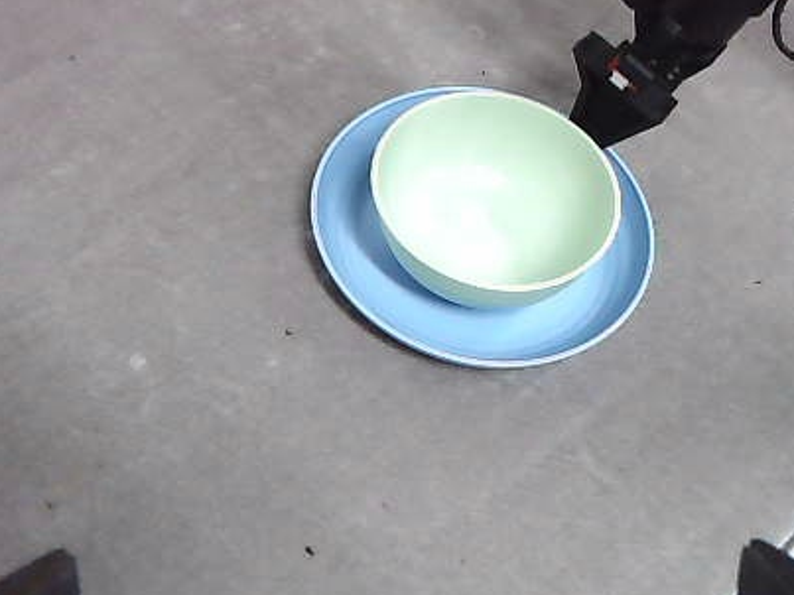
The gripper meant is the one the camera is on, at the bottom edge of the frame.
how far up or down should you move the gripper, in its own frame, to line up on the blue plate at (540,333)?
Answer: Down by 9.4 centimetres
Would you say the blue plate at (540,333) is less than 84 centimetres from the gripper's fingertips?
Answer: Yes
